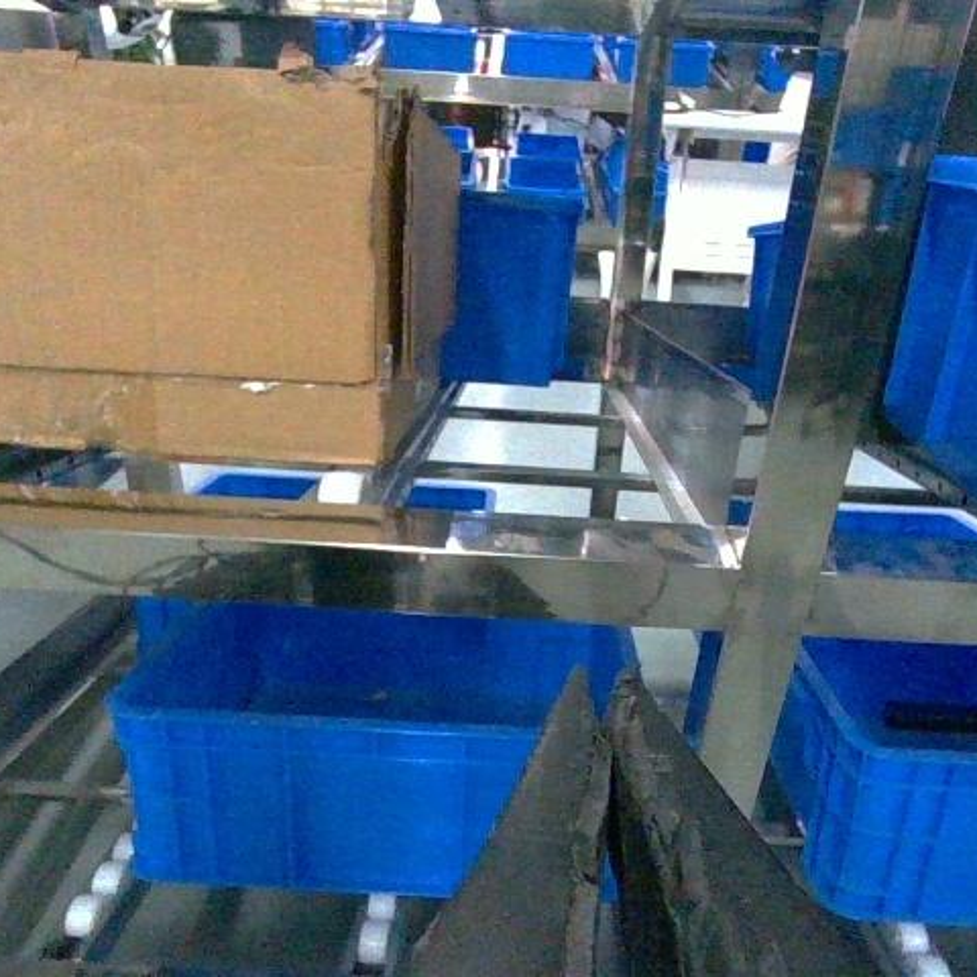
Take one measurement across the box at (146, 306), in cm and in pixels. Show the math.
True size ≈ 18.5 cm
Edge pixels: (137, 451), (163, 69)
Apparent size = √((163 - 137)² + (451 - 69)²) = 383 px
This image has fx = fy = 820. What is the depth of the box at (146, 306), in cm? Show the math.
Distance = focal length × true size / apparent size = 820 × 18.5 / 383 = 39.6 cm
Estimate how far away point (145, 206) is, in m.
0.389
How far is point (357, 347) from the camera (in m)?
0.411
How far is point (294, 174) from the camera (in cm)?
38.4
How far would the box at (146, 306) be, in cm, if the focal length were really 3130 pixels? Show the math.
Distance = focal length × true size / apparent size = 3130 × 18.5 / 383 = 151.2 cm
